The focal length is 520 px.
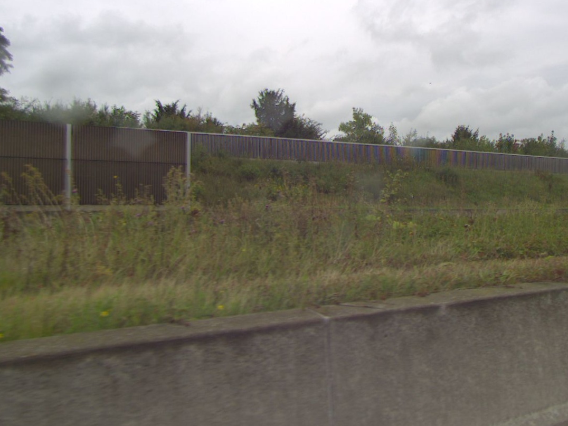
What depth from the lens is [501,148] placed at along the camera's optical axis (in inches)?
1866

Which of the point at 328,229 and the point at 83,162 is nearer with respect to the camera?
the point at 328,229

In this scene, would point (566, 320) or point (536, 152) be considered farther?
point (536, 152)

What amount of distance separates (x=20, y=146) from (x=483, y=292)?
70.5 ft

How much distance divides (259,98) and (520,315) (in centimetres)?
3669

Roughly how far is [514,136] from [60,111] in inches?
1634

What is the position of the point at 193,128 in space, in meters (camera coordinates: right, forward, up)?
(-6.15, 35.81, 5.63)

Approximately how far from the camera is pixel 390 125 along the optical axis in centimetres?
4118

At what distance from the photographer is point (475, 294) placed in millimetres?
2678

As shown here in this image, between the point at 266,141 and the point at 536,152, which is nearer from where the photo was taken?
the point at 266,141

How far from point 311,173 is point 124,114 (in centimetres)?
1269

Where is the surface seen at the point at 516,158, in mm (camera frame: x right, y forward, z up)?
(20938, 45477, 4758)

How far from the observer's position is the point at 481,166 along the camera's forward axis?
139 ft

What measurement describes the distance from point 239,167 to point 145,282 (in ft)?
91.6

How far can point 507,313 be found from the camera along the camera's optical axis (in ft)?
8.82

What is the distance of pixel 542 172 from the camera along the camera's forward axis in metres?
43.9

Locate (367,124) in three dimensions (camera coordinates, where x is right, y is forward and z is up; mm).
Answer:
(6868, 41975, 6927)

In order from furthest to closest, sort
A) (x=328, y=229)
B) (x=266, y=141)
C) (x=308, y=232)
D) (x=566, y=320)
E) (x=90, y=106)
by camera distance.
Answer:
(x=266, y=141) > (x=90, y=106) > (x=328, y=229) > (x=308, y=232) > (x=566, y=320)

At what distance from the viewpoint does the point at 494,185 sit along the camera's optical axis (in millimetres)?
39179

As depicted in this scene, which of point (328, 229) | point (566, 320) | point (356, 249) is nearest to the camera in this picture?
point (566, 320)

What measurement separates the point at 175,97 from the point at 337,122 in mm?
13153

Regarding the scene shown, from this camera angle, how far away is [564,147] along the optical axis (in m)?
50.4

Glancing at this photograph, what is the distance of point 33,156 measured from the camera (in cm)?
2110
